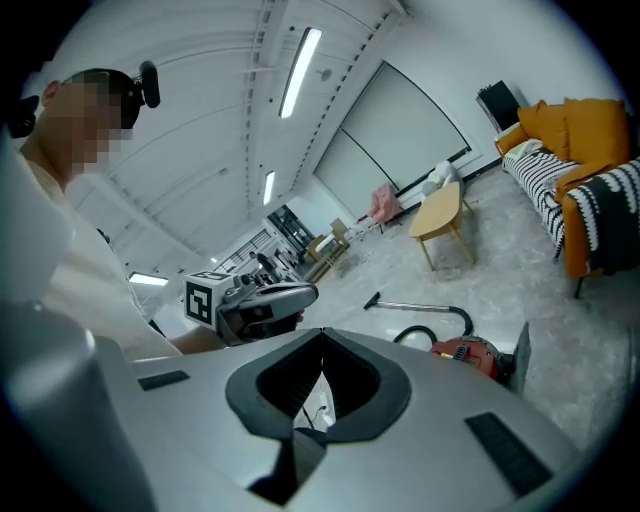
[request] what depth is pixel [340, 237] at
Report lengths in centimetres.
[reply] That's 499.5cm.
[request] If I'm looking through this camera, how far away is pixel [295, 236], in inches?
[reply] That's 235.6in.
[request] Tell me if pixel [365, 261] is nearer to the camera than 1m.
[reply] No
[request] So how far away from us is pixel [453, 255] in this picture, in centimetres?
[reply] Its depth is about 120.2cm.
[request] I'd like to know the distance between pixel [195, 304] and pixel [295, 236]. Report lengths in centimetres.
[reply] About 593.3cm.
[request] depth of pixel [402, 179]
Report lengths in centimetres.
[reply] Roughly 292.9cm.
